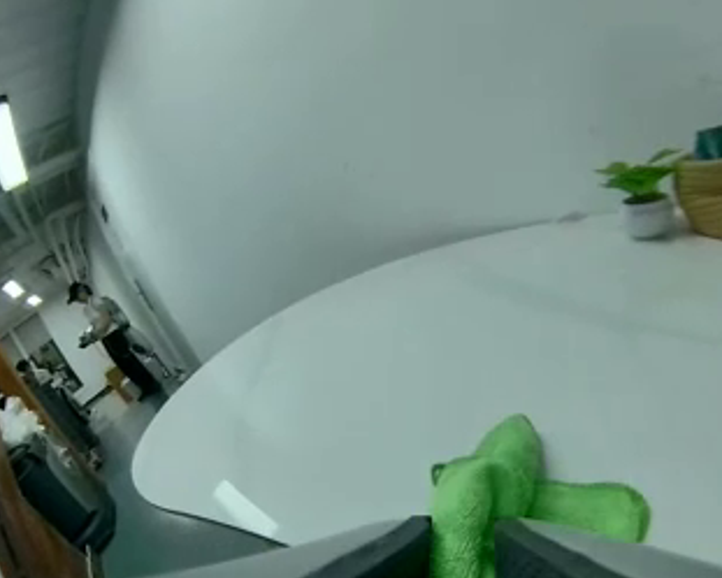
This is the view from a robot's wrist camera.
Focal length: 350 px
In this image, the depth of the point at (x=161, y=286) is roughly 263.0 centimetres.
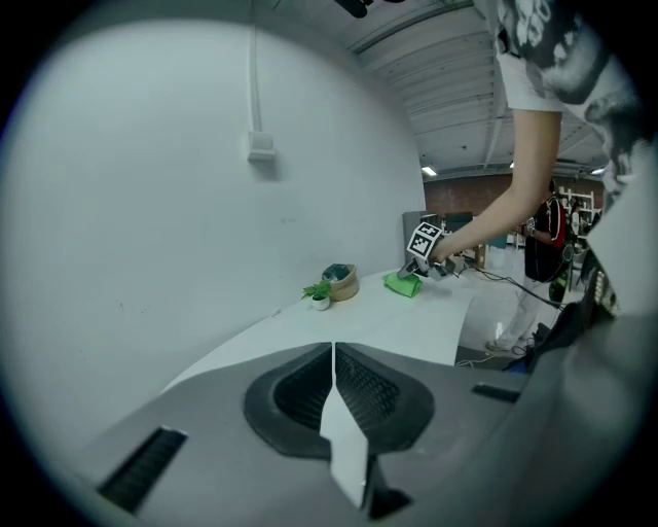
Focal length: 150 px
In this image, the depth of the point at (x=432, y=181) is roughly 466.1 centimetres.
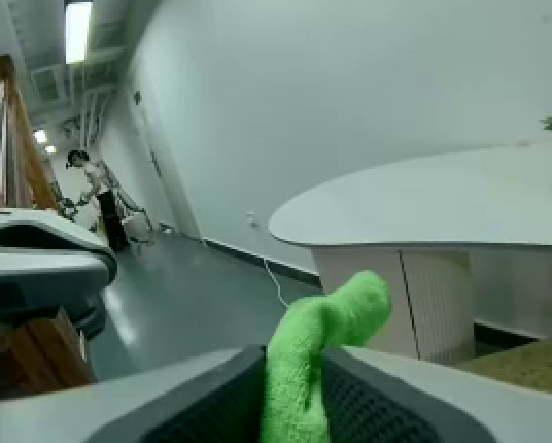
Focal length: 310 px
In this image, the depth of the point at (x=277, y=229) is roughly 73.1 centimetres.
